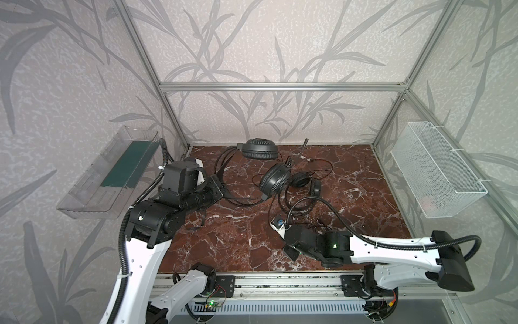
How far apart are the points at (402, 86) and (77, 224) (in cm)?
137.4
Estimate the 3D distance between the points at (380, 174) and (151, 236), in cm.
110.9
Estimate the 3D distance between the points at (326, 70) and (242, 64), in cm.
39.0
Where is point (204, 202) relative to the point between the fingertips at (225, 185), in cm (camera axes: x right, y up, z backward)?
-2.1, -2.7, 13.2
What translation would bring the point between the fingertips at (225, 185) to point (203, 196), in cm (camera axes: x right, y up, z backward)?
-2.3, -1.1, 13.5
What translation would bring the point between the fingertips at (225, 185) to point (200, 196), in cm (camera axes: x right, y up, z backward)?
-2.6, -1.0, 14.2
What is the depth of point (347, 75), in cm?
95.1
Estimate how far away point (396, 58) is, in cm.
88.7
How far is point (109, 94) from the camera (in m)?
0.698
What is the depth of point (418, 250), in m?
0.436
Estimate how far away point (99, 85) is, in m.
0.655
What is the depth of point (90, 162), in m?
0.623
